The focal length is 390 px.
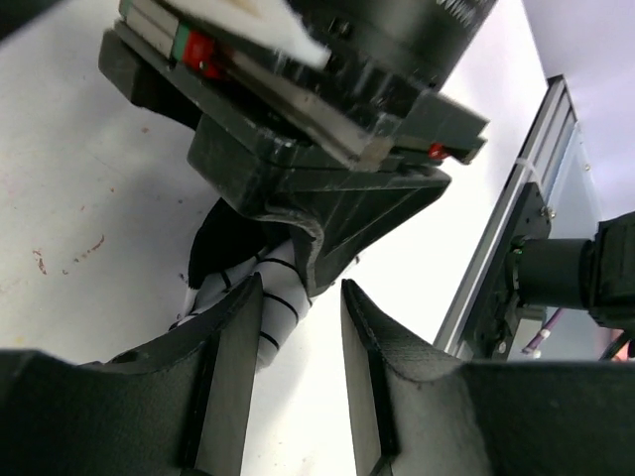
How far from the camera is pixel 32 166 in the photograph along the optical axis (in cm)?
13.2

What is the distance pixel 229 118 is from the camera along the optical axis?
0.068 m

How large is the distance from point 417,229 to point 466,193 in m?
0.081

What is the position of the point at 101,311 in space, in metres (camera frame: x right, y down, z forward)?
(-0.081, 0.027, 0.146)

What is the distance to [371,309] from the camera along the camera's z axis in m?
0.108

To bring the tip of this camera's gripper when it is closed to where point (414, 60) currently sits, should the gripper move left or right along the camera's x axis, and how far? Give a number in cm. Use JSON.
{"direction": "right", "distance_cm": 2.8}

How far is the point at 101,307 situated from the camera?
0.146 m

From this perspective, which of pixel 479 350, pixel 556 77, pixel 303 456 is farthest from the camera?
pixel 556 77

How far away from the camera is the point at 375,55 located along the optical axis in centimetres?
8.2

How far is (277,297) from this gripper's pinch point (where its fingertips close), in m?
0.013

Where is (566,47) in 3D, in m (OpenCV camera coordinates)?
(0.303, -0.234, 0.465)

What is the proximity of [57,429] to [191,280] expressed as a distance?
13.2 cm

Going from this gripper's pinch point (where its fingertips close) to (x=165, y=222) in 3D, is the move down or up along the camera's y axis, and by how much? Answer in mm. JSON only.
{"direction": "up", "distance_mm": 25}

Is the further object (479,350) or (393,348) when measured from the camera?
(479,350)

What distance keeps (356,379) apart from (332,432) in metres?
0.157

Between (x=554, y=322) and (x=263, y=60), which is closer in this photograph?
(x=263, y=60)

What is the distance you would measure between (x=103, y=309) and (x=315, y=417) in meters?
0.128

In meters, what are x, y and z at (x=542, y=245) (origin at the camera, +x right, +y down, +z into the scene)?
(0.202, 0.004, 0.344)

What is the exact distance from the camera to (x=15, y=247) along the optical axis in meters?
0.129

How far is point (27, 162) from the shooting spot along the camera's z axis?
13.1 cm

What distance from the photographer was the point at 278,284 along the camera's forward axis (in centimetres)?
15.8

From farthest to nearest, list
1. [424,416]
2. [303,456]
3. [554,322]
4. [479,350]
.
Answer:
[554,322]
[479,350]
[303,456]
[424,416]

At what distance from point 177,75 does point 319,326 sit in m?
0.167

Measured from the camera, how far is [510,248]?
358 millimetres

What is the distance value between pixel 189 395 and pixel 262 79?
5.7 centimetres

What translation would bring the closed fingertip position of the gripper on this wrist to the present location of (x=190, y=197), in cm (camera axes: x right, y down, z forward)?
(-4.9, -3.6, 2.1)

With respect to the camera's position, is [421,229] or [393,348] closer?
[393,348]
